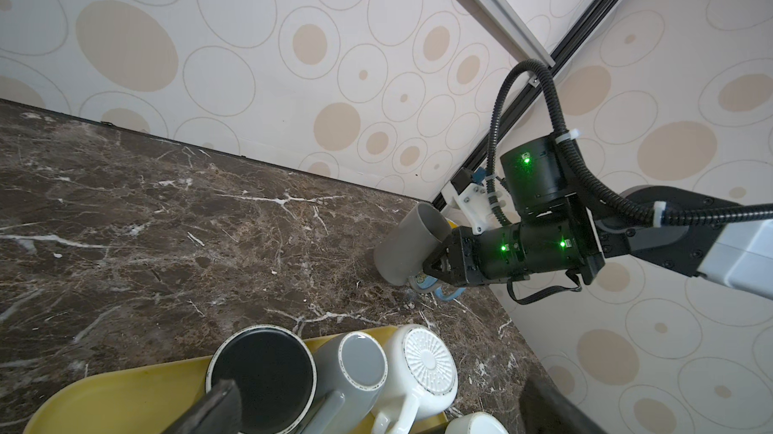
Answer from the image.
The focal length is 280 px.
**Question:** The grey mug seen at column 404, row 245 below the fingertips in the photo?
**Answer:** no

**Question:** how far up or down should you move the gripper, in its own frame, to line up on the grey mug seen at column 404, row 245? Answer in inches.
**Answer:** 4.5 down

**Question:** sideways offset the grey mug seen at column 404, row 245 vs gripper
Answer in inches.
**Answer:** 1.6 to the right

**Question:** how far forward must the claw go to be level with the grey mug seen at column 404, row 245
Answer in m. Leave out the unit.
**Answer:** 0.314

